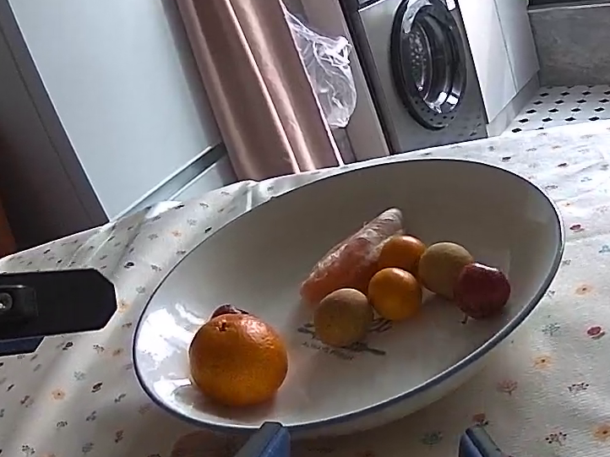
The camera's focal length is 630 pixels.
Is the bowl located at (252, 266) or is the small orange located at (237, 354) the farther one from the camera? bowl
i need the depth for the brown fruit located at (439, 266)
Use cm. 28.5
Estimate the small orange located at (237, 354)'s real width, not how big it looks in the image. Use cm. 4.3
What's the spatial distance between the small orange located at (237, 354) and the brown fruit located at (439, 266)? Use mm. 98
